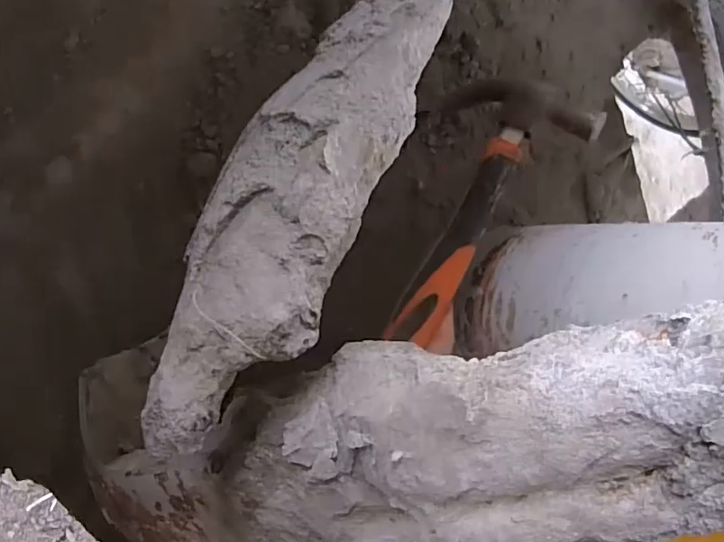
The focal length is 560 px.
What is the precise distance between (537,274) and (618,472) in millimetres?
275

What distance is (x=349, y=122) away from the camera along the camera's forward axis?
0.160 m

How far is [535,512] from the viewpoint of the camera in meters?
0.136

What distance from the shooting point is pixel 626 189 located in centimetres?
69.0

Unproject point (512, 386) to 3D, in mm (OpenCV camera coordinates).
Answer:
(38, 29, 133)

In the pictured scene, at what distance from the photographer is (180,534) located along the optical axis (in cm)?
23.6

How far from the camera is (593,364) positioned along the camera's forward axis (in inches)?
4.94

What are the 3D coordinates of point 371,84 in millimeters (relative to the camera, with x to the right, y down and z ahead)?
(2, -58, 165)

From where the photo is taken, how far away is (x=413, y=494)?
14.7 centimetres

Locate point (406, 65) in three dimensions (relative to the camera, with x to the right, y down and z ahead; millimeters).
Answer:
(13, -67, 172)

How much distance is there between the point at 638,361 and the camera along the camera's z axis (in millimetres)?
119

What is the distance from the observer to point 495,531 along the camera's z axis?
140 millimetres

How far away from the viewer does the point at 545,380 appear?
129mm
